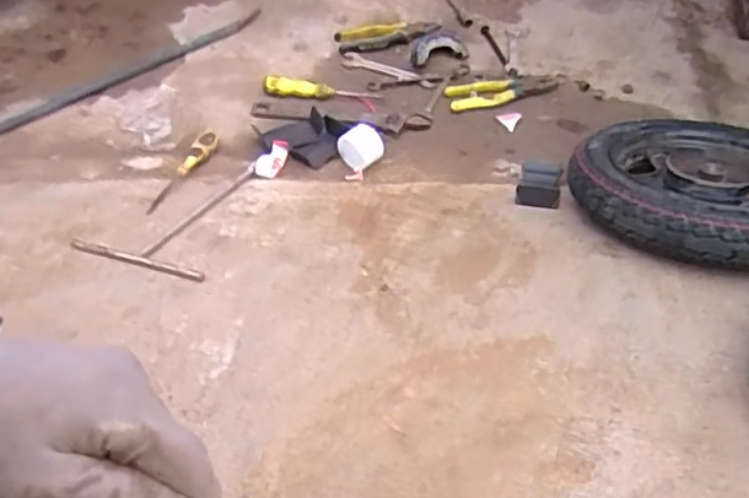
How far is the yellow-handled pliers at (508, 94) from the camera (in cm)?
118.8
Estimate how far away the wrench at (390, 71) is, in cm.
122.3
